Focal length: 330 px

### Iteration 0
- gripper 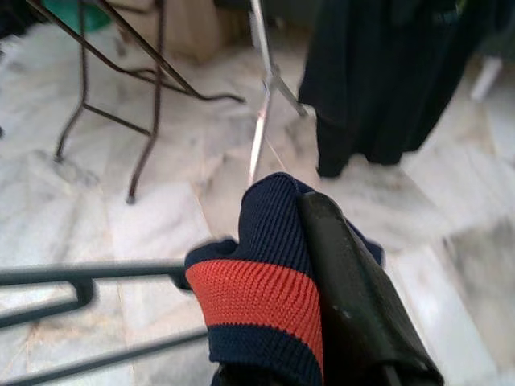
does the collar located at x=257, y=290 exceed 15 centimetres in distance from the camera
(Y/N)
N.

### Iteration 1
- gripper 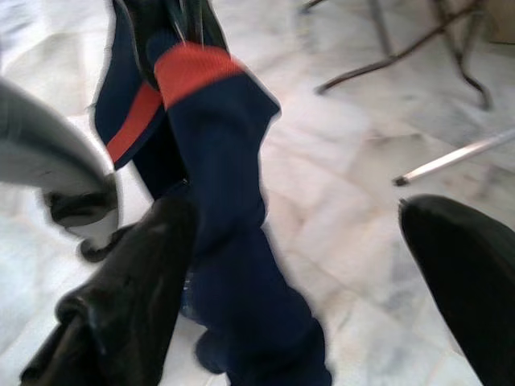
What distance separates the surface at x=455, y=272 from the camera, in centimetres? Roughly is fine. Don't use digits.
Eight centimetres.
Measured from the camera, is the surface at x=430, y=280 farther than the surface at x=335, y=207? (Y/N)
N.
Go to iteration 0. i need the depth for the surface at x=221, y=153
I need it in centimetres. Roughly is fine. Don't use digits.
One hundred fifteen centimetres.
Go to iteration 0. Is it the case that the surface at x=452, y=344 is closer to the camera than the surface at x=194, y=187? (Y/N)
Y.

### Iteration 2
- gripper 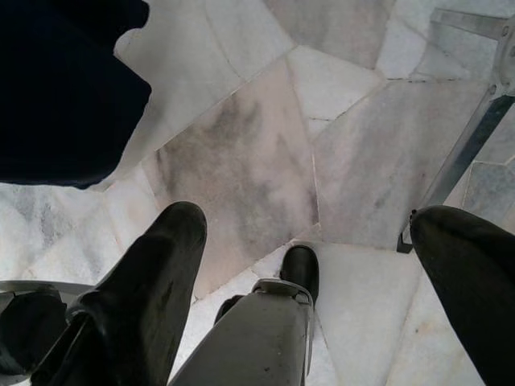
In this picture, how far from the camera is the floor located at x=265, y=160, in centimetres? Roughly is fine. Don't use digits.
Sixty-four centimetres.
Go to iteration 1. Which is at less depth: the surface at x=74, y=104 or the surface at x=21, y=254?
The surface at x=21, y=254.
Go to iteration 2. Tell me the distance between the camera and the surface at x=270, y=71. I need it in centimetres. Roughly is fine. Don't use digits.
Sixty-five centimetres.
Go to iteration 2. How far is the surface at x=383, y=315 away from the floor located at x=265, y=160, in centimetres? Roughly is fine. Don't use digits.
Thirty-six centimetres.
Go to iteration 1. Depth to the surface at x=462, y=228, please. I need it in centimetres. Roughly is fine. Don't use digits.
Eight centimetres.
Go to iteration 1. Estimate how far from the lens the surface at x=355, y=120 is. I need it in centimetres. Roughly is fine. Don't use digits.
One hundred one centimetres.
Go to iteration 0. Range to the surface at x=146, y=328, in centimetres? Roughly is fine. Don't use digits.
Eighty-one centimetres.
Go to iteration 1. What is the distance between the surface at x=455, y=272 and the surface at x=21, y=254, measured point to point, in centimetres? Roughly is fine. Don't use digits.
Eighty-nine centimetres.
